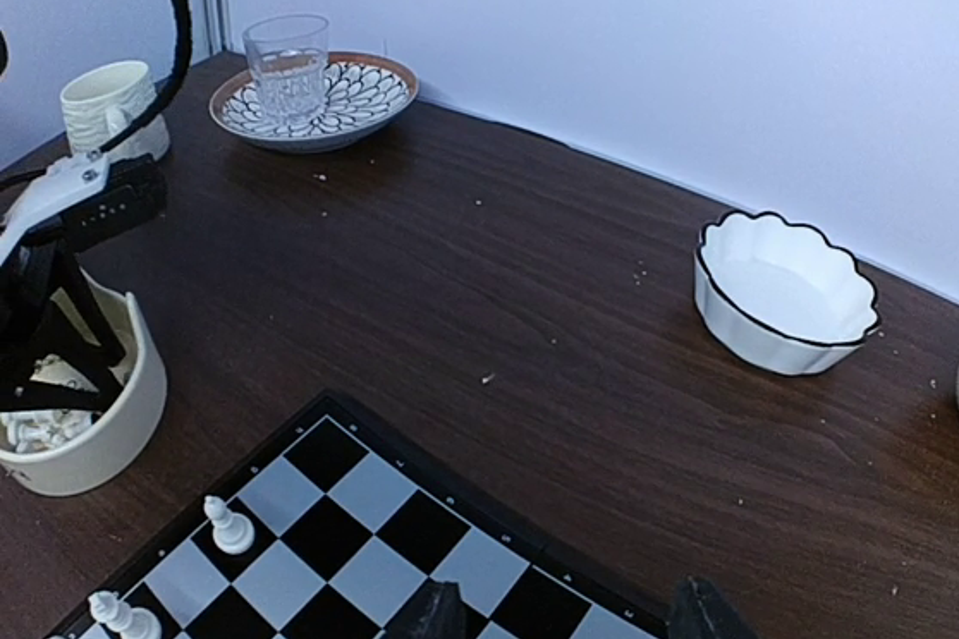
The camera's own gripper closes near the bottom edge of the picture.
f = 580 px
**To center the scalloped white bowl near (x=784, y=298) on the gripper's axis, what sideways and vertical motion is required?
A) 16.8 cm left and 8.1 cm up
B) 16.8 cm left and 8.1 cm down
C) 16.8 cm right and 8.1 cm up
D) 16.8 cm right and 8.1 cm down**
D

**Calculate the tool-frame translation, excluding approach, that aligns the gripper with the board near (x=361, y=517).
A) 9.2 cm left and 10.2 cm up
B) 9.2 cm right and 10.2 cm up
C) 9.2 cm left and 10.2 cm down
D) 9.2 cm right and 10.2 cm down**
C

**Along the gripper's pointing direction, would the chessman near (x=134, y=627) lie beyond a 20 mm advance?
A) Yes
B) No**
A

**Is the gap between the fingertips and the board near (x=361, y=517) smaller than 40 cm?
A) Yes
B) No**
A

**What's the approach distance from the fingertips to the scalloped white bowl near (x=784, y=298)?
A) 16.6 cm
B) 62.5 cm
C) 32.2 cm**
C

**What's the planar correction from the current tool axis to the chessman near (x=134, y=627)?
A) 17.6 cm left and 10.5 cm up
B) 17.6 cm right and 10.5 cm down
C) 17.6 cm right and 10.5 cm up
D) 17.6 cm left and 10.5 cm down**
D

